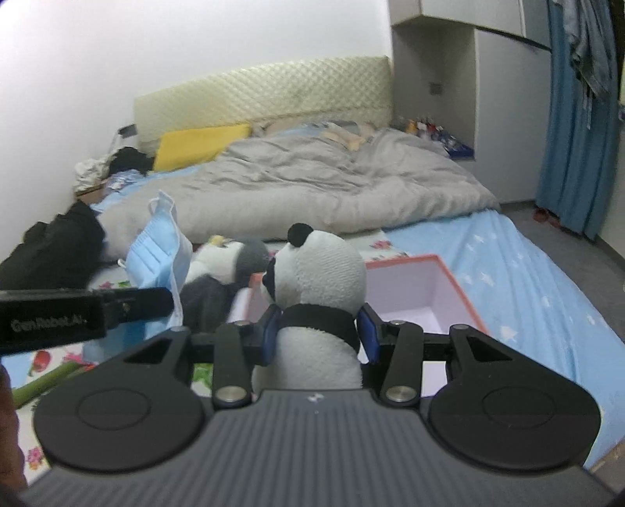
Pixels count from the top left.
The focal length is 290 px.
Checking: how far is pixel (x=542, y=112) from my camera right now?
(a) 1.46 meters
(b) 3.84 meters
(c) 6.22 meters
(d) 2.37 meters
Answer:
a
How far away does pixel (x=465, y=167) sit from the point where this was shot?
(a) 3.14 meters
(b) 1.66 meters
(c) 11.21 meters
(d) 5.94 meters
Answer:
b
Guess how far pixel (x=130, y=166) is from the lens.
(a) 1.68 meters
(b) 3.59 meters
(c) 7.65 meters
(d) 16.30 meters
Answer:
a
